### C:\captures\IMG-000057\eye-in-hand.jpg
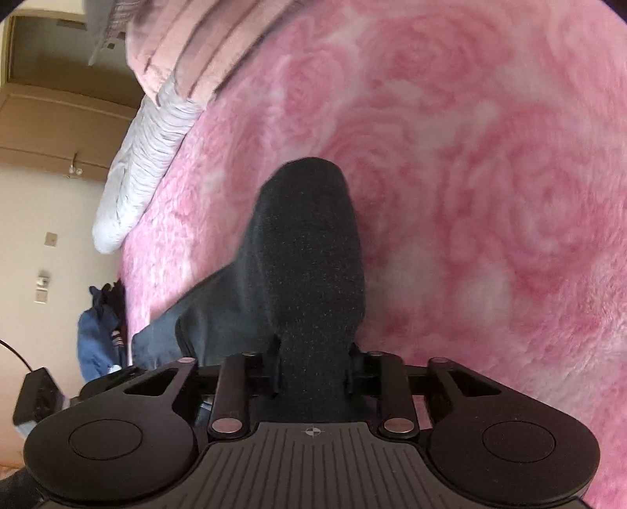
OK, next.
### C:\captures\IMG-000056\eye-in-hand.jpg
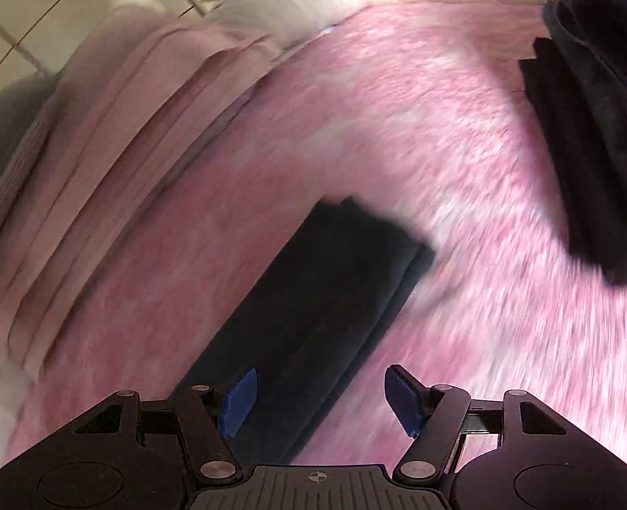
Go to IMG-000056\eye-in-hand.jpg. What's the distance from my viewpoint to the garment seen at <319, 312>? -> It's about 0.217 m away.
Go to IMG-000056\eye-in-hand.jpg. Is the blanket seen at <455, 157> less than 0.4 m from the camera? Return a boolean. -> True
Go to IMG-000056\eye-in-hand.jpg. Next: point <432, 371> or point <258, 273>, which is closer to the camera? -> Point <432, 371> is closest.
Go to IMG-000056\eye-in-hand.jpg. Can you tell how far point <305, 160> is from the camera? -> 0.325 m.
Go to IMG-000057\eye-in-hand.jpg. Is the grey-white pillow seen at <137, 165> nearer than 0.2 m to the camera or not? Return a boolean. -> False
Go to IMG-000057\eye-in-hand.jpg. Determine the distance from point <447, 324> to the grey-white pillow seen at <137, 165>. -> Roughly 0.750 m in a straight line.
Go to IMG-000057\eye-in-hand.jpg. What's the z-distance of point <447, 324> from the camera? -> I'd say 0.123 m.
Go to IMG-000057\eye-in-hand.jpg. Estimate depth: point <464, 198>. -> About 0.123 m from the camera.
